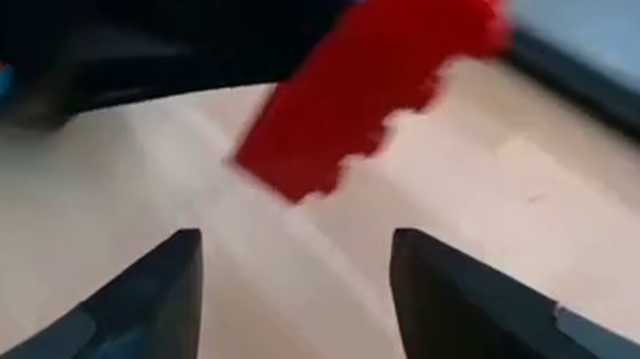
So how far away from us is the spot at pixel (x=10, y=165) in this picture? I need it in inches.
15.1 inches
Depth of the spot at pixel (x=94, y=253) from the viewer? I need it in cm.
34.2 centimetres
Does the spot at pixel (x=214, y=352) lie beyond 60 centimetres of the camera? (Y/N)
N
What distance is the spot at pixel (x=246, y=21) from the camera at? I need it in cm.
11.9 centimetres
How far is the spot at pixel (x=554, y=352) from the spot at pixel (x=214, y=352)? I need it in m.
0.260 metres
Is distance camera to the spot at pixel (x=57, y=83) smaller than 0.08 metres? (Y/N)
N
